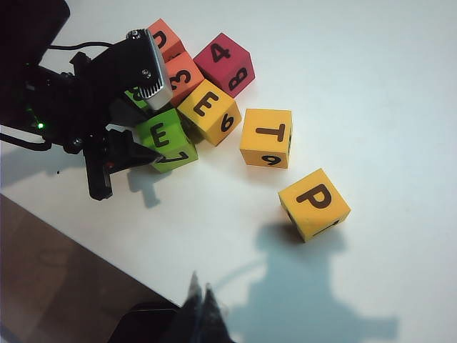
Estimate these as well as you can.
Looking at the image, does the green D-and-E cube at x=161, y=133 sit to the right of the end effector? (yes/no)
no
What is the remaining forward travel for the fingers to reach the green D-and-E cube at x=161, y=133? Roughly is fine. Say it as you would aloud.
eleven inches
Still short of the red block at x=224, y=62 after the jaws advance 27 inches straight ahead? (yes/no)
no
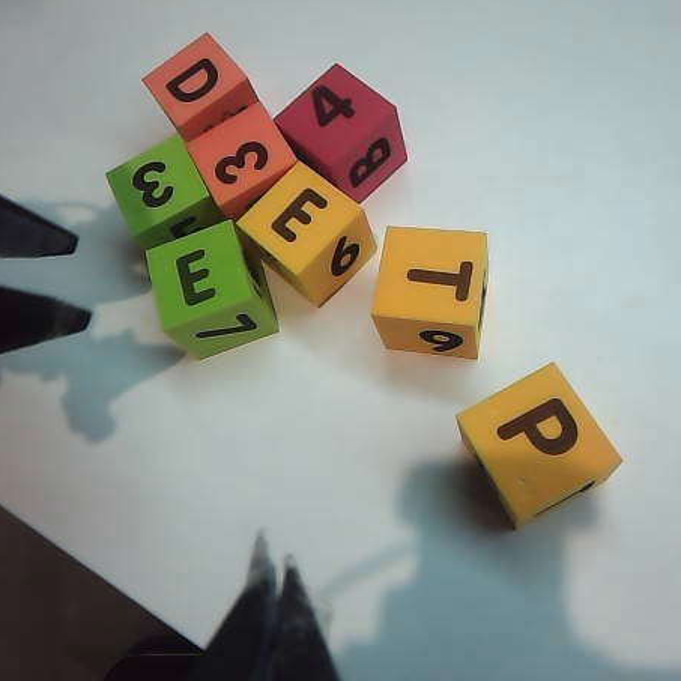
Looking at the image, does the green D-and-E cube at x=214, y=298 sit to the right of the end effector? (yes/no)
no
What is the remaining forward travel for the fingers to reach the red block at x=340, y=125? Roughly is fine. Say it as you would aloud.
twelve inches
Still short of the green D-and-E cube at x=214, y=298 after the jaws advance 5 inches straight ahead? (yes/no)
yes
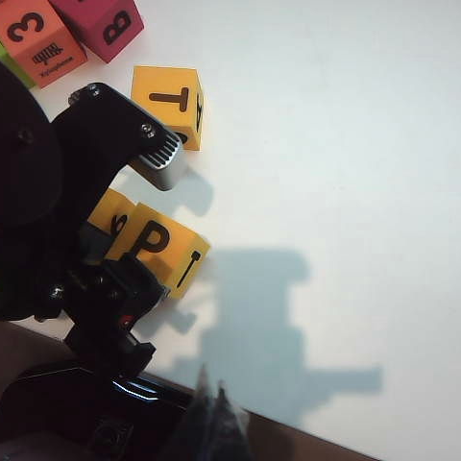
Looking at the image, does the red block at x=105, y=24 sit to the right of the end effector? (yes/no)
no
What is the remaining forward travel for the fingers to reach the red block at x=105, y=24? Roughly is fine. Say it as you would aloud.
thirteen inches
